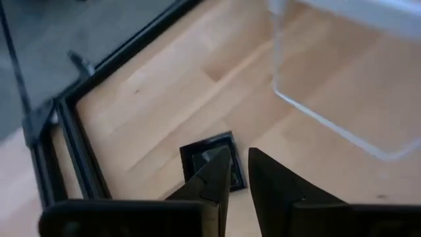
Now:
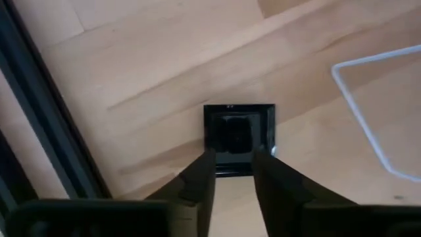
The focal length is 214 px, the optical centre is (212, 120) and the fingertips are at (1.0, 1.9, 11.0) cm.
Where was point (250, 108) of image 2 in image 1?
[218, 141]
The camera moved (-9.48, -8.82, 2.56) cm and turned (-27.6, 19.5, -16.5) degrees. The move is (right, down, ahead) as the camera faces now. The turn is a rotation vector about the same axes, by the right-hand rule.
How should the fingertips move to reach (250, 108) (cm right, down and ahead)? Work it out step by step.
In image 1: (218, 141)
Lens distortion: small
Corrected for the turn = (218, 141) rotated by (27.6, -19.5, 16.5) degrees = (149, 21)
Shift in x = 149 - 250 = -101 px
Pixels from centre = 149 - 212 = -63 px
Depth = (focal length * move right - pixels from centre * move ahead) / shift = (214 * (-9.48) - (-63) * 2.56) / (-101) = (-2028.72 - (-161.28)) / (-101) = -1867.44 / (-101) = 18.5 cm
Right of the camera = (x - centre x) * depth / focal length = (250 - 212) * 18.5 / 214 = 3.3 cm
Down from the camera = (y - centre y) * depth / focal length = (108 - 120) * 18.5 / 214 = -1.0 cm
Offset = (right, down, depth) - fingertips = (3.3, -1.0, 18.5) - (1.0, 1.9, 11.0) = (2.3, -2.9, 7.5) cm
Would the fingertips close on that exact spot? no
